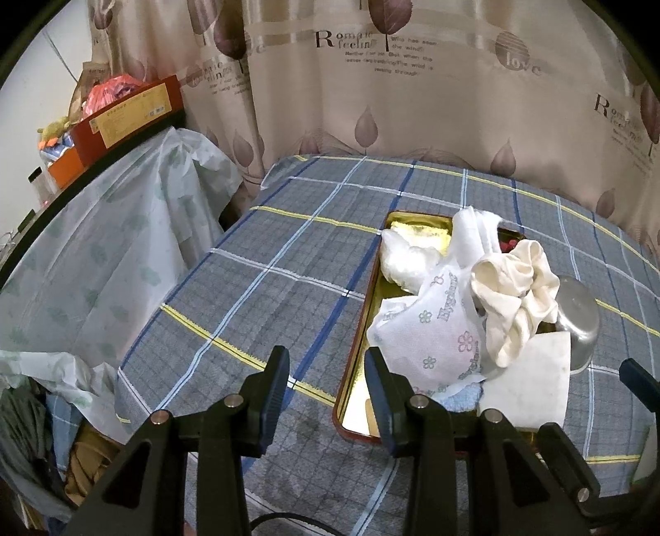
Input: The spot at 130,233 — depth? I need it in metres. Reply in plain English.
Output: The spot at 130,233 appears at a camera distance of 0.526 m.
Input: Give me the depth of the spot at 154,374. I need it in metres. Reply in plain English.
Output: The photo places the spot at 154,374 at a depth of 0.218 m.
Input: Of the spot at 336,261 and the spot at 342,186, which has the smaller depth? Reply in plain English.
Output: When the spot at 336,261 and the spot at 342,186 are compared by distance to the camera, the closer is the spot at 336,261.
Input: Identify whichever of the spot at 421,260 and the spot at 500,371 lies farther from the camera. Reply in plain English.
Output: Between the spot at 421,260 and the spot at 500,371, the greater distance from the camera belongs to the spot at 421,260.
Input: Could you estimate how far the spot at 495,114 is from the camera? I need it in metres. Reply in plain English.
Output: The photo places the spot at 495,114 at a depth of 0.292 m.
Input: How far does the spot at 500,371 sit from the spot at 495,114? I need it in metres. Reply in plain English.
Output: The straight-line distance between the spot at 495,114 and the spot at 500,371 is 0.426 m.
